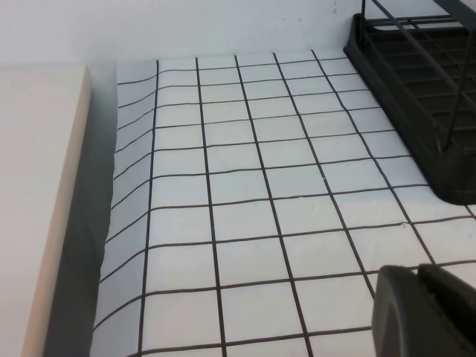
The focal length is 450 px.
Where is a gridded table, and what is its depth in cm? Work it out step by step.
Position in the image: (238, 207)
Opposite edges: (112, 204), (444, 202)
Apparent size = √((444 - 112)² + (204 - 202)²) = 332 px
Real size ≈ 29.4 cm
Depth = focal length · real size / apparent size = 450 · 29.4 / 332 = 39.8 cm
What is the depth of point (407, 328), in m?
0.09
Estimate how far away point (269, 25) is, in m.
0.57
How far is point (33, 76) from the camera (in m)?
0.56
